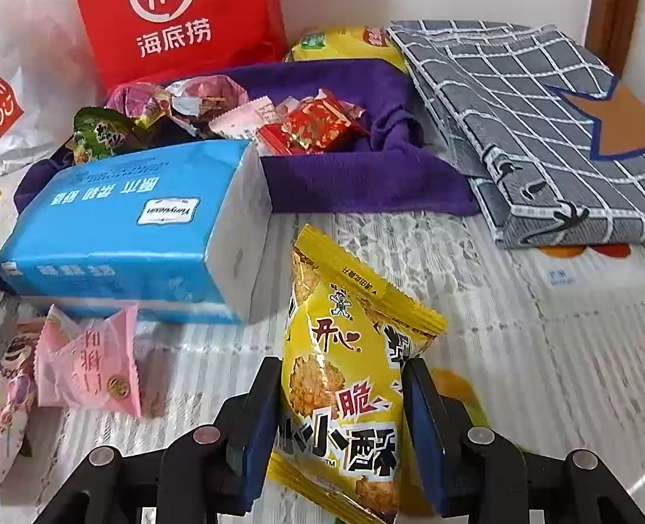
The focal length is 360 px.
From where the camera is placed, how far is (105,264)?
13.5 centimetres

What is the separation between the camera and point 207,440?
0.072 meters

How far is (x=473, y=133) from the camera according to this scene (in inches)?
7.71

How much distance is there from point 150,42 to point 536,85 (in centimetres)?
42.7

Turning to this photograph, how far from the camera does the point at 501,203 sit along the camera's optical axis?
18.6 cm

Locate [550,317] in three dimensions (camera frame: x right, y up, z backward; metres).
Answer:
(0.116, -0.027, -0.154)

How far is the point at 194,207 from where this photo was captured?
0.143m

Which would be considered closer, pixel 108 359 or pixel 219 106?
pixel 108 359

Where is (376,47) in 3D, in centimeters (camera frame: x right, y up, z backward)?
(5.8, 24.6, -35.5)

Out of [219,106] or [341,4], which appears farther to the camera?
[341,4]

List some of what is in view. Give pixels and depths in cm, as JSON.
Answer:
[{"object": "fruit-print tablecloth", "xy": [598, 375], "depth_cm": 12.8}, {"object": "glossy yellow crinkled snack bag", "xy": [346, 393], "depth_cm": 8.6}]

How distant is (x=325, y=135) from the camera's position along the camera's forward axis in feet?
0.778

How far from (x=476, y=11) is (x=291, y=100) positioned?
0.319 meters

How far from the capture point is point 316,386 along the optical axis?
0.290 feet

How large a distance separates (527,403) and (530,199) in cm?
10.2

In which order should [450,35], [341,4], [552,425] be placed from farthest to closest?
[341,4] > [450,35] > [552,425]

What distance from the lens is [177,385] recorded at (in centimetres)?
15.1

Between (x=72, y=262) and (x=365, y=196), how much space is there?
0.537 ft
